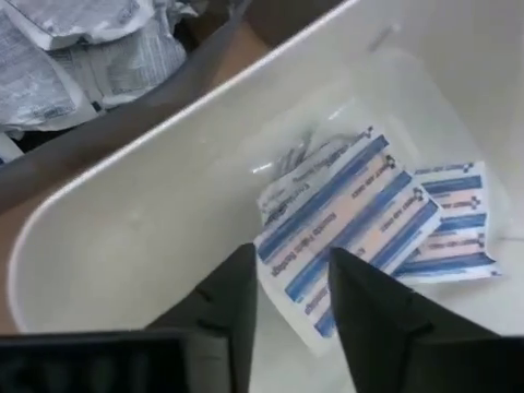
With the camera unmoved, the horizontal direction the blue-striped packet at pixel (450,260) must move in to be centred is left.
Left/right direction to push the blue-striped packet at pixel (450,260) to the white packet at pixel (59,23): left.
Sliding the white packet at pixel (59,23) over to the blue-striped packet at pixel (450,260) would move it in the image in this vertical direction: down.
